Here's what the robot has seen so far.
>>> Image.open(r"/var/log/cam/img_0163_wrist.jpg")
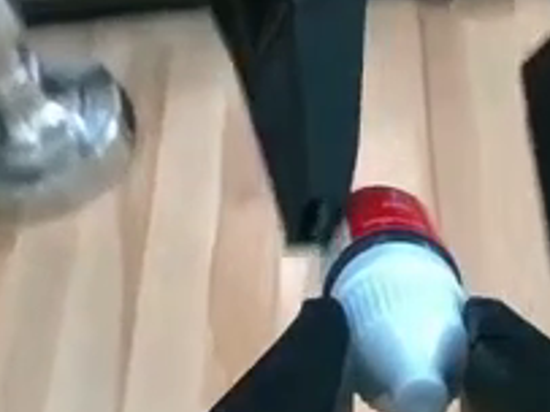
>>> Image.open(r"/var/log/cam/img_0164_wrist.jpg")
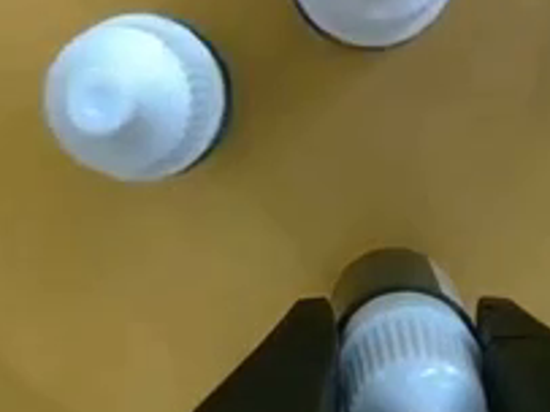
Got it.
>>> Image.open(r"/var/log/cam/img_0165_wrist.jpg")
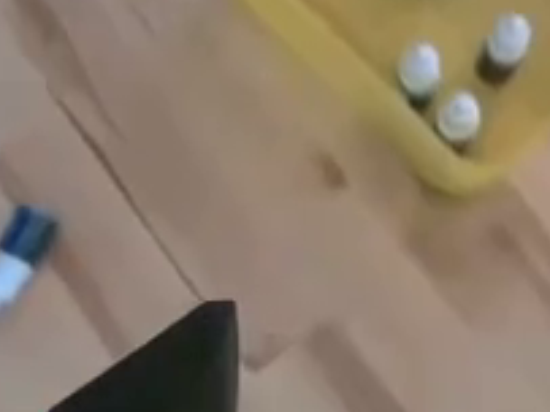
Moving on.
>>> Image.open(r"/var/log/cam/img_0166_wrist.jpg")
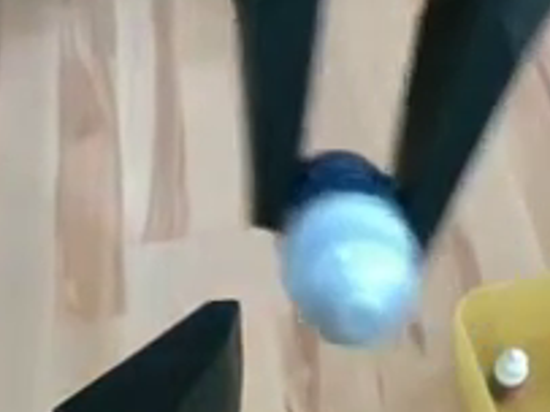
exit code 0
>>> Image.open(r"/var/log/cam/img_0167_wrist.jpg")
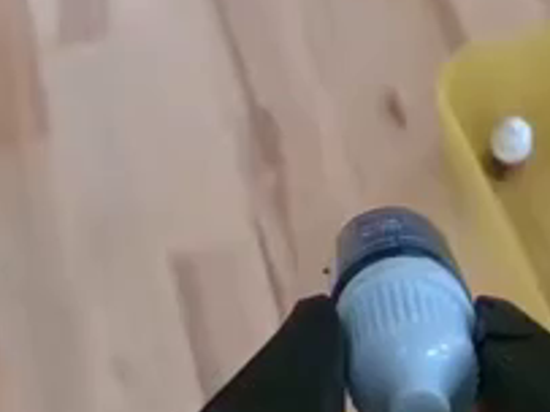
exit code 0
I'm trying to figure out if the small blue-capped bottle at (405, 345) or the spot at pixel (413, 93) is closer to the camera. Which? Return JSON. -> {"answer": "small blue-capped bottle at (405, 345)"}
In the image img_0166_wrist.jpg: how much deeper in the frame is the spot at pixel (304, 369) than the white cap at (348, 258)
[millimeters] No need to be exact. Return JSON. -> {"answer_mm": 412}
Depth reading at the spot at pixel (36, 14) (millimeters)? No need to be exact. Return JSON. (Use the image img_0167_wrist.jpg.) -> {"answer_mm": 486}
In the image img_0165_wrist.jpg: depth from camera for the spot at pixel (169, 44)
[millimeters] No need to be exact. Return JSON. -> {"answer_mm": 429}
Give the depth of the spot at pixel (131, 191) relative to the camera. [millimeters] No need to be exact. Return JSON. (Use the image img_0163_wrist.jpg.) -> {"answer_mm": 601}
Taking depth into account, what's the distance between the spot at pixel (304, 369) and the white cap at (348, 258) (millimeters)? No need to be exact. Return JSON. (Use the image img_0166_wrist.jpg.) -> {"answer_mm": 421}
